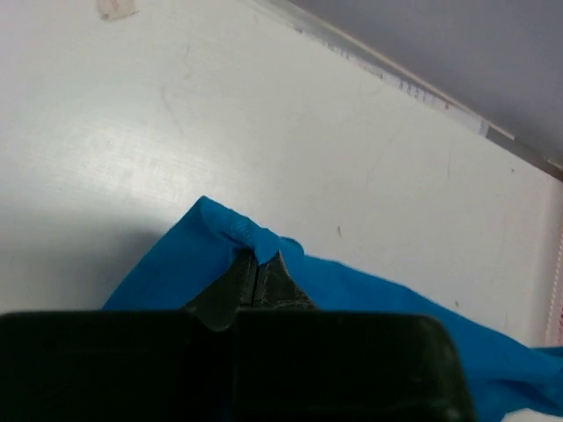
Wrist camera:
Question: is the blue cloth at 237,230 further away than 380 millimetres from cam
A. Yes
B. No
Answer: B.

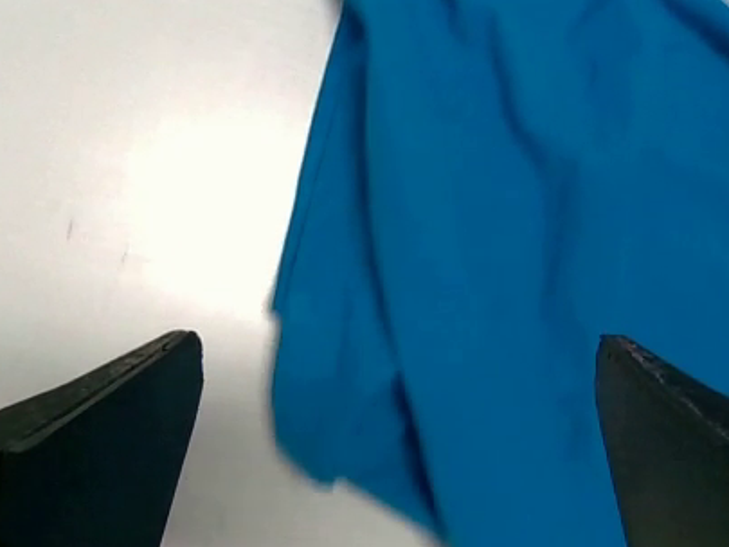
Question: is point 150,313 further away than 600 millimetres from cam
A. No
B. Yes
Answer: A.

